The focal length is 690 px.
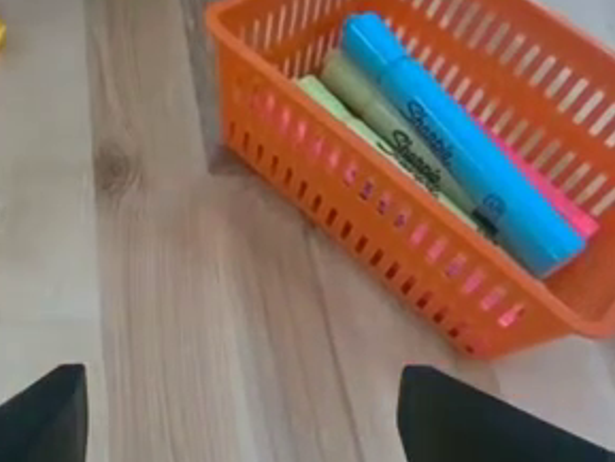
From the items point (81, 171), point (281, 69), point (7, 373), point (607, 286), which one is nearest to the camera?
point (7, 373)

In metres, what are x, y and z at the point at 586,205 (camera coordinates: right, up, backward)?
(0.105, 0.009, -0.291)

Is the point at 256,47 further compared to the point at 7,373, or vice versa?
the point at 256,47

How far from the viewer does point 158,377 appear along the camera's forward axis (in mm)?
209

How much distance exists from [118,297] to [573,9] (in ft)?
0.948

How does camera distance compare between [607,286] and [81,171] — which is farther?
[81,171]

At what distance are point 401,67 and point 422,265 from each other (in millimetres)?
81

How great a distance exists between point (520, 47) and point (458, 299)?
4.34 inches

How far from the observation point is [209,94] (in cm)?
28.4

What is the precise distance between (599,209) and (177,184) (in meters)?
0.162

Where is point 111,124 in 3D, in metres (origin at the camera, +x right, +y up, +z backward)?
(-0.076, 0.041, -0.260)

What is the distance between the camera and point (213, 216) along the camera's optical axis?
0.250 meters

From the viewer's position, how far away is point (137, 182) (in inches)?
9.79

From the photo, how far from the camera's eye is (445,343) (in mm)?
247

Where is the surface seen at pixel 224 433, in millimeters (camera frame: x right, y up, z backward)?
(-26, -61, -205)

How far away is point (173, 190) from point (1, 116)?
0.237 ft

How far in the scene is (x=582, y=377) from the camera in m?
0.256

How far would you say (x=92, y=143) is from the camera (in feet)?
0.830

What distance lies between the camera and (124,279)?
0.224m

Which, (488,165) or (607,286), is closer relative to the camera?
(607,286)

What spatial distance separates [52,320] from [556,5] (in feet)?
1.003

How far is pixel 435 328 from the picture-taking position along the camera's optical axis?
249 mm

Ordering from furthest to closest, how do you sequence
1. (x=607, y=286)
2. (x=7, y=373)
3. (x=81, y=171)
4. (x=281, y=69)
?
(x=281, y=69), (x=81, y=171), (x=607, y=286), (x=7, y=373)
